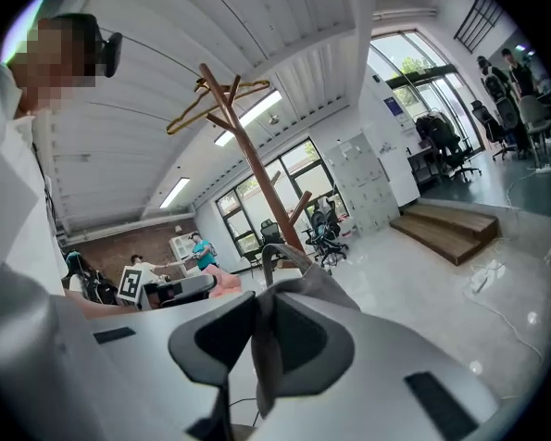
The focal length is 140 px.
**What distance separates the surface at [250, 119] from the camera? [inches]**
71 inches

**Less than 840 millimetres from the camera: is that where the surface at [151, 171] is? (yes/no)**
no

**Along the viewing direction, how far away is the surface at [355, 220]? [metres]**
2.64 metres

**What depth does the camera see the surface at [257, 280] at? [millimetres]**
3064 millimetres

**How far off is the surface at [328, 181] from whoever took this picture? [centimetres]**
346 centimetres

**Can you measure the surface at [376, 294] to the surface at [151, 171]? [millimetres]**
3898 millimetres

